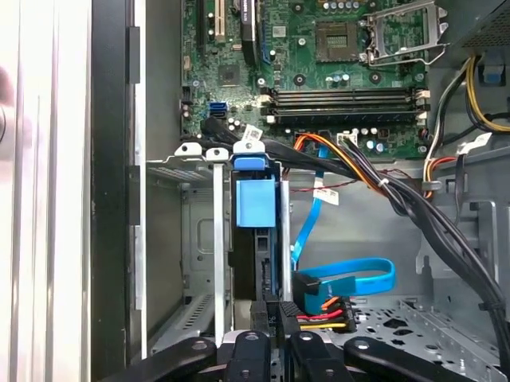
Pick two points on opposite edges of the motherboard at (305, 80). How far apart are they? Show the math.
Actual span: about 24.2 cm
Endpoints: (183, 80), (425, 80)
Span in the image = 425 - 183 = 242 px
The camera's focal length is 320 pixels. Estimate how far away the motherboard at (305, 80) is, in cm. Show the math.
Distance = focal length * actual span / span in the image = 320 * 24.2 / 242 = 32.0 cm
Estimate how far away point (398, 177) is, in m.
0.318
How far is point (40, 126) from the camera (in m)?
0.351
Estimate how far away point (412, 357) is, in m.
0.101
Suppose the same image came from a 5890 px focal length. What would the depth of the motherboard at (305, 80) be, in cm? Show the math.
Distance = focal length * actual span / span in the image = 5890 * 24.2 / 242 = 589.0 cm
